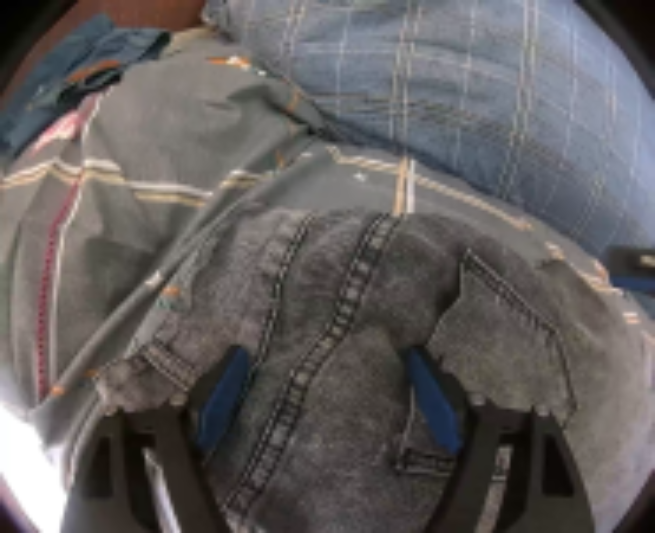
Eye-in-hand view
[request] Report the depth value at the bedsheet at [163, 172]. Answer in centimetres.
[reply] approx. 15.3 cm
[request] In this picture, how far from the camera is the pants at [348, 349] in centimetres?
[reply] approx. 9.6 cm
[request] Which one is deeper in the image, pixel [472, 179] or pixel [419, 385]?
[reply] pixel [472, 179]
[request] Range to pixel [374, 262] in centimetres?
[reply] approx. 10.6 cm
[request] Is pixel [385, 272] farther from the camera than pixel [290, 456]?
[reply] yes
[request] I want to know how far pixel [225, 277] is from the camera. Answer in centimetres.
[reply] approx. 11.7 cm
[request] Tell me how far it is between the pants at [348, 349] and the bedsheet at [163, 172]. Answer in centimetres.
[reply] approx. 18.3 cm
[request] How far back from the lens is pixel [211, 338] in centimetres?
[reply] approx. 10.5 cm
